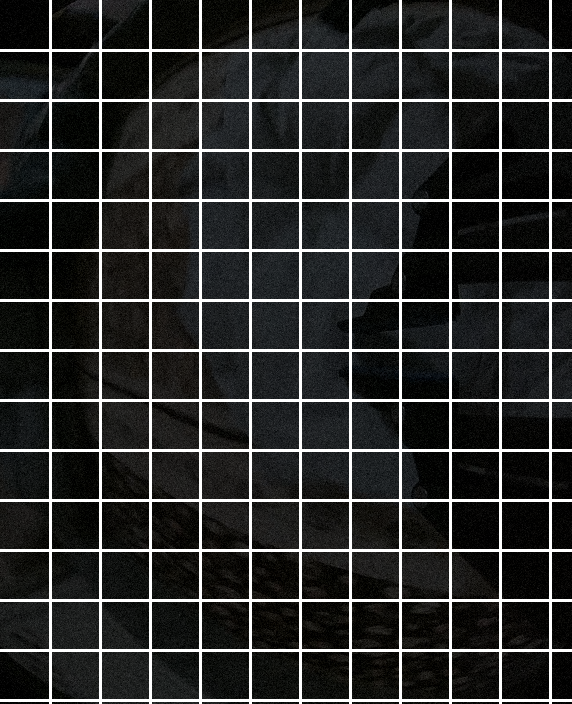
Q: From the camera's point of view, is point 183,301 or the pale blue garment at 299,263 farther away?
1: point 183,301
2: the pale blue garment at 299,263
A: 1
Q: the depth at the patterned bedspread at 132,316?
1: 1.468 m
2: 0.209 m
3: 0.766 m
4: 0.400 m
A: 4
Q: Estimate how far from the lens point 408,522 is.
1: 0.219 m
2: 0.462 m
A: 1
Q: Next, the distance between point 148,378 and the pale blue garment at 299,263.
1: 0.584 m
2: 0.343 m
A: 2
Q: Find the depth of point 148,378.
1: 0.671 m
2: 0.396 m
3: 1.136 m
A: 2
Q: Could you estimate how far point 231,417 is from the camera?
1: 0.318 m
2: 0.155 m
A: 1
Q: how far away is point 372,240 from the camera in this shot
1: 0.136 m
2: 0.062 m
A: 1
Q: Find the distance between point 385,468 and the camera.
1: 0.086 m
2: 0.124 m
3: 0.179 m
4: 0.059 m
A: 2
